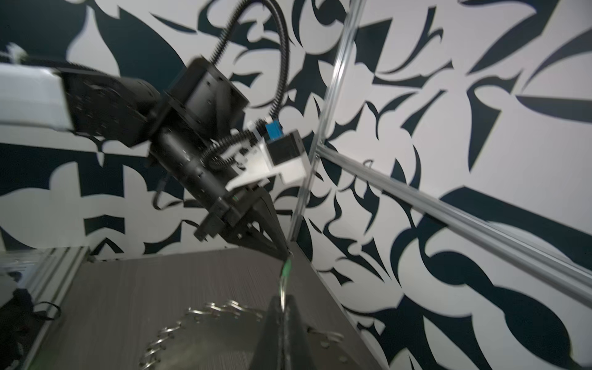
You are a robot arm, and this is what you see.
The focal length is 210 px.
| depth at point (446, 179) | 455 mm. |
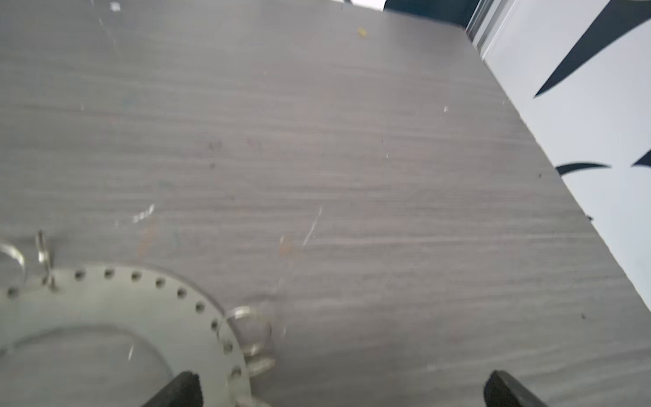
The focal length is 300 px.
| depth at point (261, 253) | 168 mm. |
